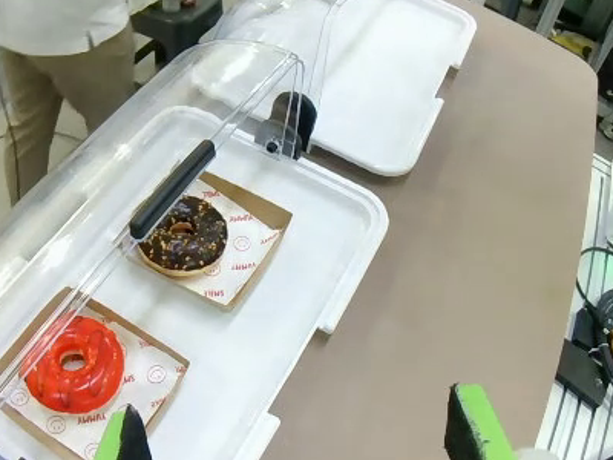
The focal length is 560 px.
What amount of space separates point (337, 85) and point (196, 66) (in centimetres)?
28.3

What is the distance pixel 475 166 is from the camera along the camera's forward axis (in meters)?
0.722

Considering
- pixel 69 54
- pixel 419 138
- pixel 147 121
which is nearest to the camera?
pixel 147 121

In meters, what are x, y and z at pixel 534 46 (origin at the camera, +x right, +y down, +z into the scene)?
(0.430, -0.339, 0.943)

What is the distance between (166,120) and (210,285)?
16.9 centimetres

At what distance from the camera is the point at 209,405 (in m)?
0.469

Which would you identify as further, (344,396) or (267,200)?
(267,200)

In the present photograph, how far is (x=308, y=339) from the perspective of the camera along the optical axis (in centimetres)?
51.3

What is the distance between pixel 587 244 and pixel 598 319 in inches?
6.52

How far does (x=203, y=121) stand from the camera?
1.553 ft

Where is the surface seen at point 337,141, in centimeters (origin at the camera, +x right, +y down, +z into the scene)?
(3.8, -10.5, 65.8)

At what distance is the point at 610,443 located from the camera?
0.685m

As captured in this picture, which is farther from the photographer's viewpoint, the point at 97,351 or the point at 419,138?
the point at 419,138

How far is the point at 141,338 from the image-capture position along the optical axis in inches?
18.82

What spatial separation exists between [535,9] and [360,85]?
2229 mm

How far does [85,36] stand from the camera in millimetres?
834

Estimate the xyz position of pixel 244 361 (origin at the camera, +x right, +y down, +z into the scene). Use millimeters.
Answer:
(-56, 121, 500)

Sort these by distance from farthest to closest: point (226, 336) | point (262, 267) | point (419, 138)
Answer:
point (419, 138), point (262, 267), point (226, 336)

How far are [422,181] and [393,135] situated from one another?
73mm

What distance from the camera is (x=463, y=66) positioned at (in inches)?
33.51

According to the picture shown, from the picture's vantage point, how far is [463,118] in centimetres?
77.1

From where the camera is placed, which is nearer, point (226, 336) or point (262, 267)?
point (226, 336)

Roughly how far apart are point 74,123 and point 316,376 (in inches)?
63.97
